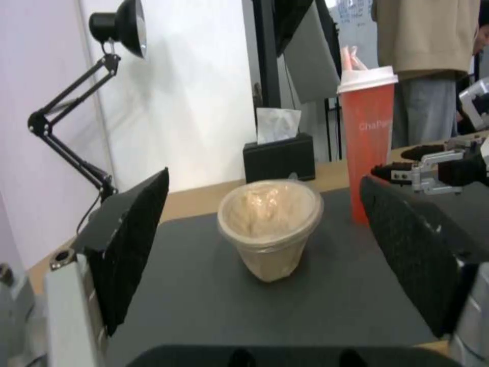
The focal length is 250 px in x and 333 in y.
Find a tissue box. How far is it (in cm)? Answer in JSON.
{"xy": [270, 161], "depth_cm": 68.2}
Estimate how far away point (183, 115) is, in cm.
83.4
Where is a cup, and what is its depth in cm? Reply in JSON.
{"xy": [365, 90], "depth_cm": 35.8}
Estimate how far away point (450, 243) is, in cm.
7.8
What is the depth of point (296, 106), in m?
2.743
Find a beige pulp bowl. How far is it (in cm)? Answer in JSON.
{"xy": [269, 218], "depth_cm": 42.8}
